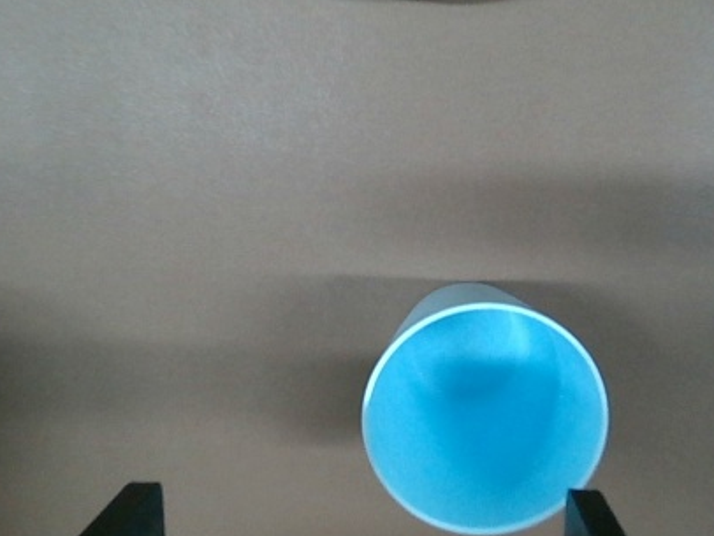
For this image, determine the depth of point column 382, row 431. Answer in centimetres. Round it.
23

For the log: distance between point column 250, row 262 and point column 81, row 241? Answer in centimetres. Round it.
7

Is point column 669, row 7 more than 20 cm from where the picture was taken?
Yes.

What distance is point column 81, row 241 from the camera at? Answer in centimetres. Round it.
30

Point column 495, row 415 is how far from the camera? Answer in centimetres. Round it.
28

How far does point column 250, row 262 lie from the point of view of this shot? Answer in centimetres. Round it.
29

